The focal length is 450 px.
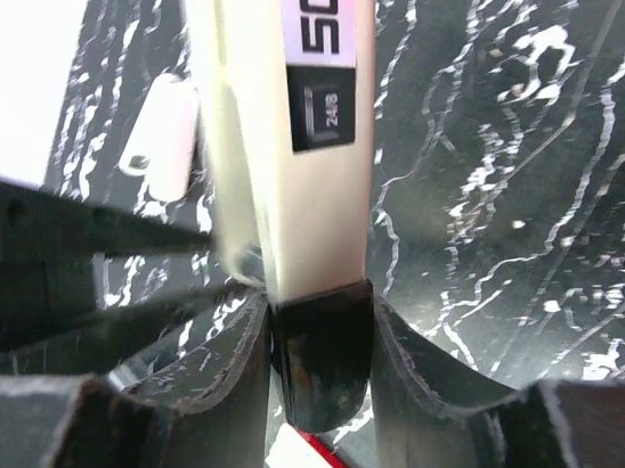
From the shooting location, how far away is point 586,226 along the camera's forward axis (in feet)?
0.751

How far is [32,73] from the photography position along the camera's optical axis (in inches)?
22.94

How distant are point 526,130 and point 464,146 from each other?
3.6cm

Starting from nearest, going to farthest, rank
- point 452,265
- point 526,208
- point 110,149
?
1. point 526,208
2. point 452,265
3. point 110,149

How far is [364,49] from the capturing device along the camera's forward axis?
0.113 metres

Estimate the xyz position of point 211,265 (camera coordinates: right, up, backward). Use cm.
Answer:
(-9.0, -2.9, -40.2)

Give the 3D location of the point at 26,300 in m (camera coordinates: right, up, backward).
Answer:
(-0.093, -0.022, -0.147)

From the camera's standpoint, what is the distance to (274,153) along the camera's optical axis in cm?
11.1

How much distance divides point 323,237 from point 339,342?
0.032 m

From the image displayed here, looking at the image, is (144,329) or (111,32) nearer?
(144,329)

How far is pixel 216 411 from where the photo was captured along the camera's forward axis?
0.204ft

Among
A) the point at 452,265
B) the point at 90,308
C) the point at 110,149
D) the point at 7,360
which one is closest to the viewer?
the point at 7,360

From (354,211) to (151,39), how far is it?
43.3 cm

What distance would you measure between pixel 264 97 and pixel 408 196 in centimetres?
20.0

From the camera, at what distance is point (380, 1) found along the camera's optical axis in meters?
0.309

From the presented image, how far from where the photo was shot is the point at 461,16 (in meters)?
0.275

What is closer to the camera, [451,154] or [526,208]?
[526,208]

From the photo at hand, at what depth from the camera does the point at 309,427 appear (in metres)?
0.133

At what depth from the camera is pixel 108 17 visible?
0.520 m

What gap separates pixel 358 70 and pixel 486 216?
6.93 inches

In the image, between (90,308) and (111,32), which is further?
(111,32)

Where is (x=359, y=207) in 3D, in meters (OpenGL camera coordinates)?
(0.014, 0.007, -0.127)

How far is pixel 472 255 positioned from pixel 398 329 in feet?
0.567
